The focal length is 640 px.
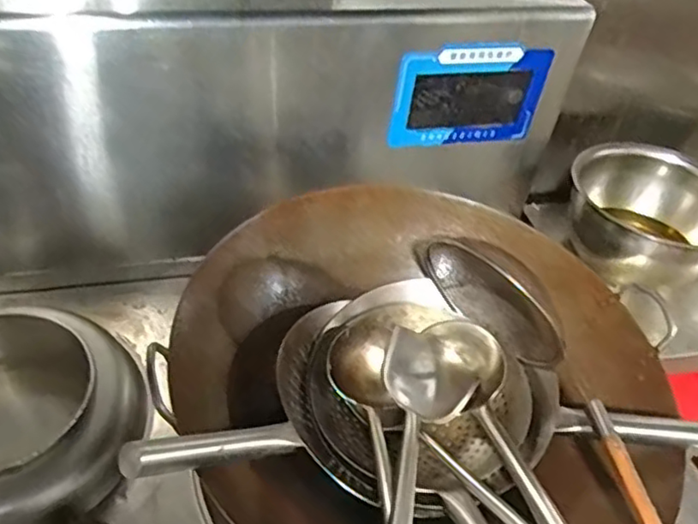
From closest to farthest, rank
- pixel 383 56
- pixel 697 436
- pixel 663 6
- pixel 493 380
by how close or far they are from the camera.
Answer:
pixel 697 436 < pixel 493 380 < pixel 383 56 < pixel 663 6

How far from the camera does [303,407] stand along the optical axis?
31.71 inches

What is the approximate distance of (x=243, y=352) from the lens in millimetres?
830

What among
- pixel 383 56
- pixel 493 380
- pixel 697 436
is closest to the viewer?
pixel 697 436

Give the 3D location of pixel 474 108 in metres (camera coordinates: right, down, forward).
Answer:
(0.204, -0.250, 1.075)

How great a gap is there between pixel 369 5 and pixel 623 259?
1.936 feet

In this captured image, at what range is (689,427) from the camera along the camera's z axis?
710 mm

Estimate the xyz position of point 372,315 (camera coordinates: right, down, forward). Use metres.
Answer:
(0.032, 0.076, 0.901)

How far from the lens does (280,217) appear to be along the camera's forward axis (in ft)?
2.935

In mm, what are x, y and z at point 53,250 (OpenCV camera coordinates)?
(-482, -19, 1013)

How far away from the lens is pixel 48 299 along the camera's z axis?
1.053 meters

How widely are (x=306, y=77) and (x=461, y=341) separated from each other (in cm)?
45.9

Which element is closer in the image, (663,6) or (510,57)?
(510,57)

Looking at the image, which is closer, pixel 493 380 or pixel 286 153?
pixel 493 380

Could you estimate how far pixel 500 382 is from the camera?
0.865 m

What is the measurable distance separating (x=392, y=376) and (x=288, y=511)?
0.863ft

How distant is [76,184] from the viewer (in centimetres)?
95.4

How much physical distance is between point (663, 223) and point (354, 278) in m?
0.602

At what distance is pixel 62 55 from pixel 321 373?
54.1 cm

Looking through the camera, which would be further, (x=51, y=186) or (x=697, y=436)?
(x=51, y=186)

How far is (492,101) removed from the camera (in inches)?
42.34

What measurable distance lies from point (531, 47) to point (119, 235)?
2.339 feet

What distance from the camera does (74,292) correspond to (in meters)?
1.060
